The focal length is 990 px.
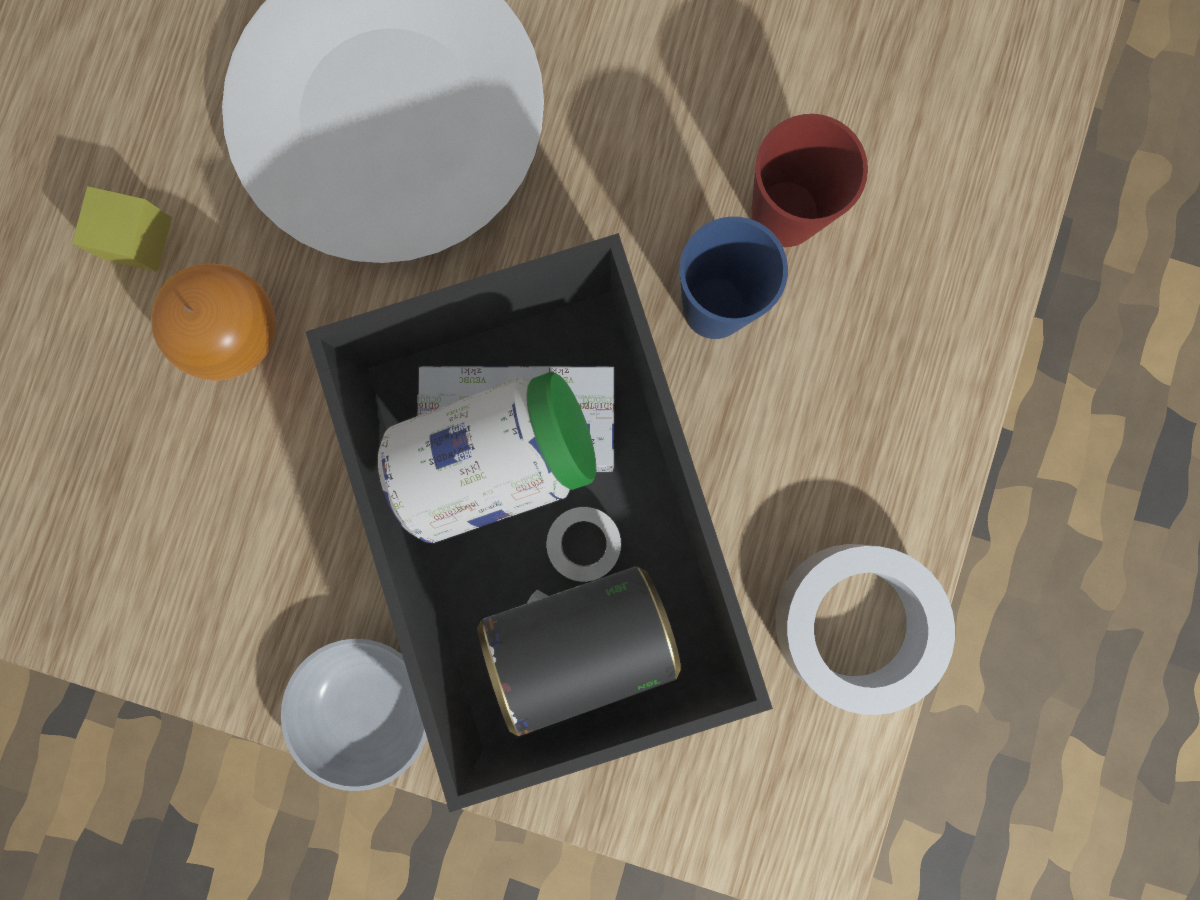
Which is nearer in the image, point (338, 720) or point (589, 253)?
point (589, 253)

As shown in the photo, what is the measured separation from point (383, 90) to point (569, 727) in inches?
18.90

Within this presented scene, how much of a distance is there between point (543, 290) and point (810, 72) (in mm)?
272

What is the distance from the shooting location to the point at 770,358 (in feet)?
2.349

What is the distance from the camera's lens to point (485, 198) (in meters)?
0.708

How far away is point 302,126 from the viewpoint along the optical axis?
2.386ft

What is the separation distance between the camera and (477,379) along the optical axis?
0.638 m

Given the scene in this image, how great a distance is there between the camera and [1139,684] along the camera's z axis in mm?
1313

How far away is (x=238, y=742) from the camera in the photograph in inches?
52.00

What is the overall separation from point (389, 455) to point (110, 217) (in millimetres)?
299

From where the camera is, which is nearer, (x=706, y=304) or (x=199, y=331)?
(x=199, y=331)

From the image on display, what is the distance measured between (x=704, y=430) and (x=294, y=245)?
330 mm

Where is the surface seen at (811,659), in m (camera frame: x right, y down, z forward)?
(0.140, 0.139, 0.654)

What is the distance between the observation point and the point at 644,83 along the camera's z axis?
731 mm

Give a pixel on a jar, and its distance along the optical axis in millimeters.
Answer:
(486, 457), 549 millimeters

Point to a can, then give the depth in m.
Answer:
[578,650], 0.576 m

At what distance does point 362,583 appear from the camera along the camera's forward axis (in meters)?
0.708

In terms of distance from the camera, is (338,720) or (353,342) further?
(338,720)

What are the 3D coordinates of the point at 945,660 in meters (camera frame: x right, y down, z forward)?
(0.229, 0.139, 0.653)
